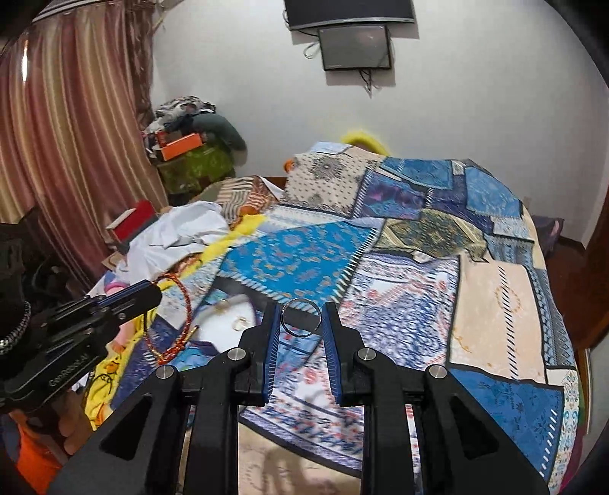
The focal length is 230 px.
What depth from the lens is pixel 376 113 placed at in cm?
117.2

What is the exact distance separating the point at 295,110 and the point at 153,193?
122.0 cm

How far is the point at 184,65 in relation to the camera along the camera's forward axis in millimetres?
1307

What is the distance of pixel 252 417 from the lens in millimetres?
173

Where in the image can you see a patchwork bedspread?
(419, 248)

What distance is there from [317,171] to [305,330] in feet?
1.607

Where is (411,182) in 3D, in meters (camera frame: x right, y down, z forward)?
(0.355, -0.216, 0.644)

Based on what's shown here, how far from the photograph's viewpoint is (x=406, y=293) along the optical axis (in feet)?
0.919

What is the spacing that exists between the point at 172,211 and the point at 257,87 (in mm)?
1066

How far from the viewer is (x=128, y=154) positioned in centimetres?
132.4

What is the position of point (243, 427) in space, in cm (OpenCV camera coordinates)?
(-4.8, 15.9, 16.5)

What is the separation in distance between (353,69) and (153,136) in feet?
4.766

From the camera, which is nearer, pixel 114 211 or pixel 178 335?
pixel 178 335

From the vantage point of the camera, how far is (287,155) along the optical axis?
1.595 m

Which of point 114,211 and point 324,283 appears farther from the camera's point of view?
point 114,211

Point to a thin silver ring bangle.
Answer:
[301,318]

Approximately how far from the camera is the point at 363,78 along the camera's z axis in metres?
1.048

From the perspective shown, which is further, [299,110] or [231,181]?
[299,110]

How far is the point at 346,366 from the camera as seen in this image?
2.91 inches
